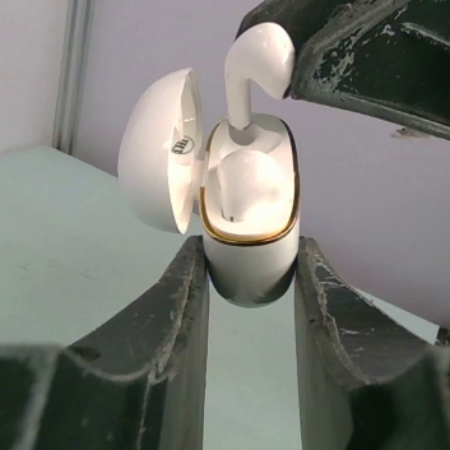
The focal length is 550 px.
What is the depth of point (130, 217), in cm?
79.3
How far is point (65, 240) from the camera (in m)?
0.696
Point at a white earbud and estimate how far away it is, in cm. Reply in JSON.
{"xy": [260, 55], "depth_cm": 12.9}
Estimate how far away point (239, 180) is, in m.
0.119
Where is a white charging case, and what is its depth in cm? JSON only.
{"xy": [241, 179], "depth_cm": 11.9}
